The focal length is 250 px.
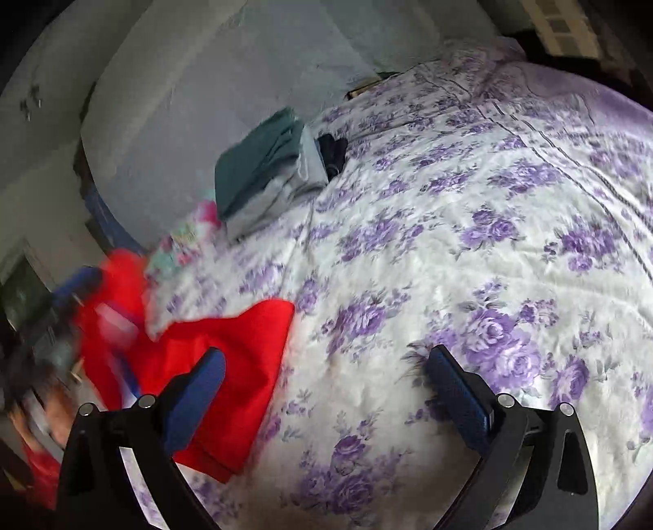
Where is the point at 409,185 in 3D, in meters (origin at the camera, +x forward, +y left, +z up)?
(0.258, -0.091, 0.103)

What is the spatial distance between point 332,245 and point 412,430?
0.19 metres

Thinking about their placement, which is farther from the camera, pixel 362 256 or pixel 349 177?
pixel 349 177

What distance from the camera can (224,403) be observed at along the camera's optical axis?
14.5 cm

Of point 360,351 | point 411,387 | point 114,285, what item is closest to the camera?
point 411,387

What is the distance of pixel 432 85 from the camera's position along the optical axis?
1.411 feet

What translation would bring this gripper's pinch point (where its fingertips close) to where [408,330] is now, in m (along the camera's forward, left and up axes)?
(0.002, -0.043, 0.008)

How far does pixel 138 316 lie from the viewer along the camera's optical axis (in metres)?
0.21

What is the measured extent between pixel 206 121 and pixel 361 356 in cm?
98.8

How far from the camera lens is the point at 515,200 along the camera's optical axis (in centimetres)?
14.6

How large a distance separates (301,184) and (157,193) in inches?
38.64

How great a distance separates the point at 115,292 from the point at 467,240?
0.31 metres

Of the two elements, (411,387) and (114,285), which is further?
(114,285)

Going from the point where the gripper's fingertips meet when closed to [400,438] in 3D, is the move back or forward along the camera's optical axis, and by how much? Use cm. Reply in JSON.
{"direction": "back", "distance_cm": 3.7}

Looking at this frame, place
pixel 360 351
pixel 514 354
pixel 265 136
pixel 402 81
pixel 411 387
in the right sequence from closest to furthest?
1. pixel 514 354
2. pixel 411 387
3. pixel 360 351
4. pixel 265 136
5. pixel 402 81

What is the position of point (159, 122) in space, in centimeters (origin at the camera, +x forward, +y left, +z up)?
(72.0, 70.0, 64.8)

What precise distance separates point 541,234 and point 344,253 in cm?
16.6

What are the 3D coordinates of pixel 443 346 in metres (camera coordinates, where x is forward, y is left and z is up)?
(0.102, -0.052, -0.031)

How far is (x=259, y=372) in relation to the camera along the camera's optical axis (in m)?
0.16

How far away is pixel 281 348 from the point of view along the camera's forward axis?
177mm

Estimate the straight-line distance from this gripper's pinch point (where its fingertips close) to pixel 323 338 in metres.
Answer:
0.04

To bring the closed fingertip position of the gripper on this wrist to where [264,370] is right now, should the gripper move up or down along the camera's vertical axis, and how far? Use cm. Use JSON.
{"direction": "down", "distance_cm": 2.6}

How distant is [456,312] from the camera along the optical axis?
0.393 feet

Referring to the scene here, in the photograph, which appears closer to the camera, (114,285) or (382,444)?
(382,444)

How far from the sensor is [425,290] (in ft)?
0.47

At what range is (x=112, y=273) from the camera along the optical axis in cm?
19.3

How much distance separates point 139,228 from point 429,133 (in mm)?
1427
